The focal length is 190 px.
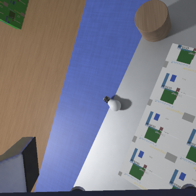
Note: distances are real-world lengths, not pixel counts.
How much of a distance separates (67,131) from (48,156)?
90 mm

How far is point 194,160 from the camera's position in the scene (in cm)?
35.3

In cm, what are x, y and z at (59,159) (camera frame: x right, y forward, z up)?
(-9.8, 48.7, -15.6)

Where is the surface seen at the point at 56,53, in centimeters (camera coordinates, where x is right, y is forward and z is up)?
(-29.5, 135.6, 31.6)

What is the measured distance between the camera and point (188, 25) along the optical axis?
0.380 metres

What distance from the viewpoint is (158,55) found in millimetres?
399

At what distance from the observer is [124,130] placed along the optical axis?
16.39 inches

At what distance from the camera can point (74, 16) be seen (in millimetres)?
1316

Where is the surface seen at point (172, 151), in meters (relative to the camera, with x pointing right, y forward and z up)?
(0.144, 0.370, -0.103)

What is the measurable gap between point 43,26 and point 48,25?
55 mm

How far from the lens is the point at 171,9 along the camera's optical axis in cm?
39.6

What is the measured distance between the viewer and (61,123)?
0.495m

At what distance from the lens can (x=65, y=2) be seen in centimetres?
136.4

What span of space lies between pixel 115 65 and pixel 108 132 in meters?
0.156

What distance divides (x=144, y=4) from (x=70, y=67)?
22.9 cm

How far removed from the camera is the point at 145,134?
0.396m

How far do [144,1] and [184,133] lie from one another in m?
0.295
